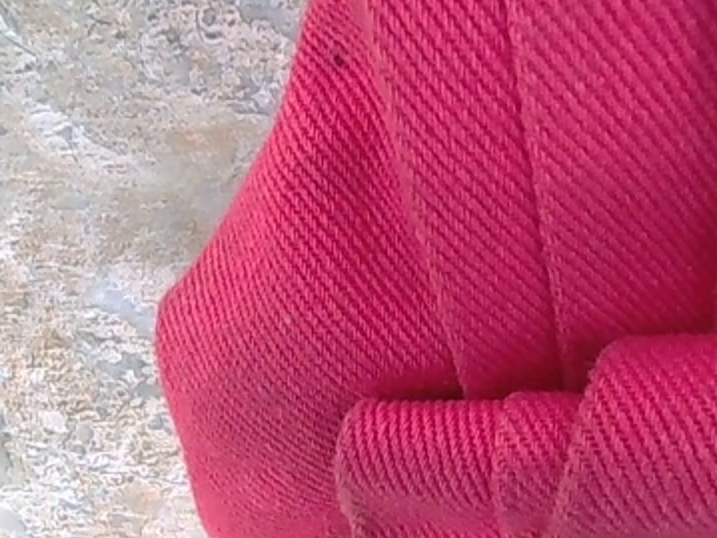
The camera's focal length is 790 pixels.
[request] How far apart are pixel (x=378, y=525) and pixel (x=198, y=5) in real space, point to point?
[reply] 69 millimetres.
[request] In terms of distance to the camera, which is greater: pixel (x=624, y=413) or pixel (x=198, y=5)?
[reply] Pixel (x=198, y=5).
[request] Depth to pixel (x=588, y=217), please.
[reply] 83 millimetres.
[request] please estimate depth for pixel (x=518, y=507)
[reply] 86 millimetres.
